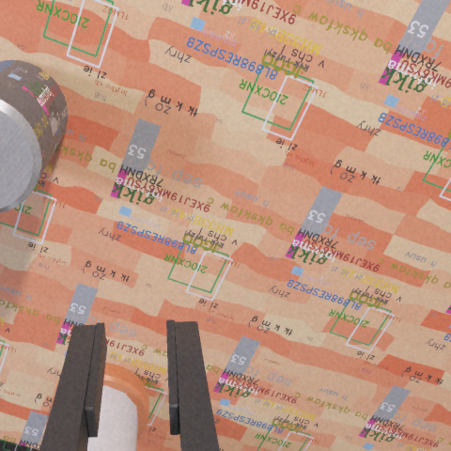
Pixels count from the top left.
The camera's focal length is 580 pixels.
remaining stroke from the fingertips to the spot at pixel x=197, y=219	276 mm.
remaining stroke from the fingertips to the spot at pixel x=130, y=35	282 mm.
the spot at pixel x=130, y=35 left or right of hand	Left.
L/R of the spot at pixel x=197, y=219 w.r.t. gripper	Right.
